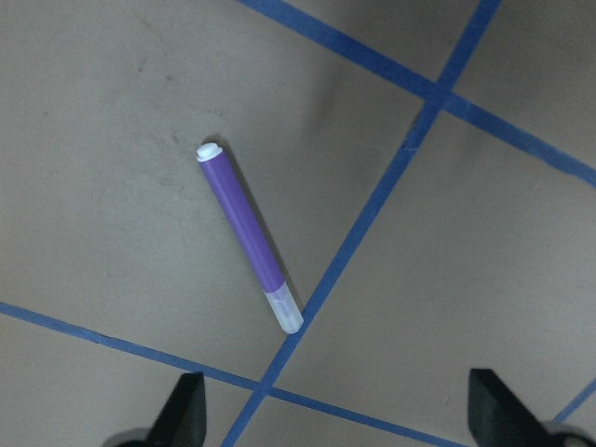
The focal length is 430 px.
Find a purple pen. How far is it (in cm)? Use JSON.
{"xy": [214, 162], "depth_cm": 23.2}
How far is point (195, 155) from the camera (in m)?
0.242
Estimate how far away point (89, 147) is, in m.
0.236
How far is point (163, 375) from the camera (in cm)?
31.5
